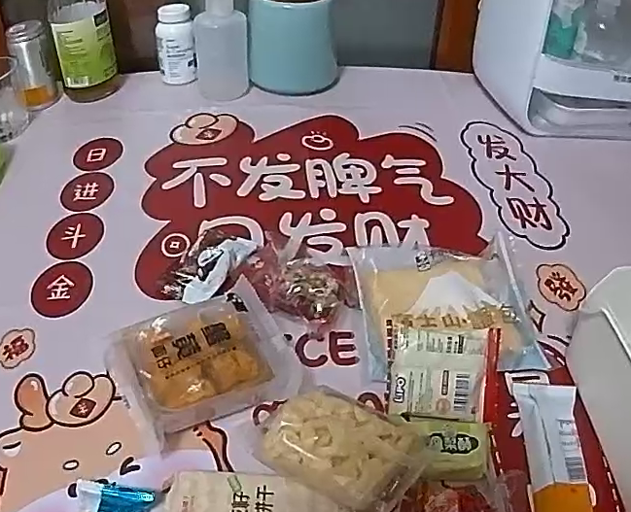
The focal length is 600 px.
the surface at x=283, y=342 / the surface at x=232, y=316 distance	4.0 centimetres
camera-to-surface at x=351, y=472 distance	33.1 centimetres
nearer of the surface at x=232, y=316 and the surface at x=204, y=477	the surface at x=204, y=477
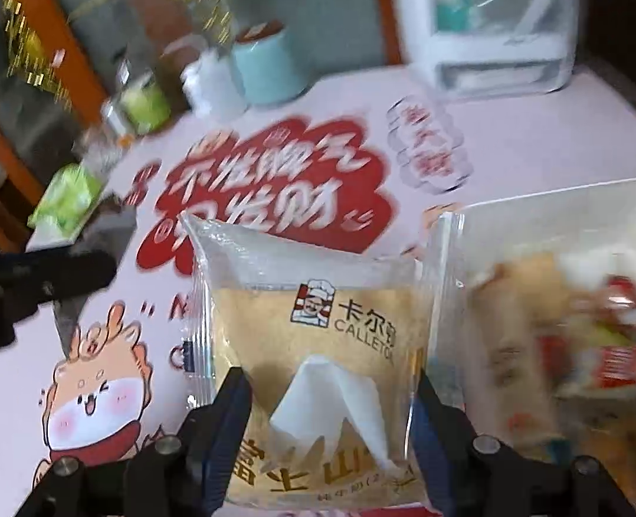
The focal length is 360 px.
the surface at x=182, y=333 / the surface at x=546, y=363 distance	31.9 centimetres
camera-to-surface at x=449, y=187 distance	37.5 centimetres
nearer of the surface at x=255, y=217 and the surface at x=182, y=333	the surface at x=182, y=333
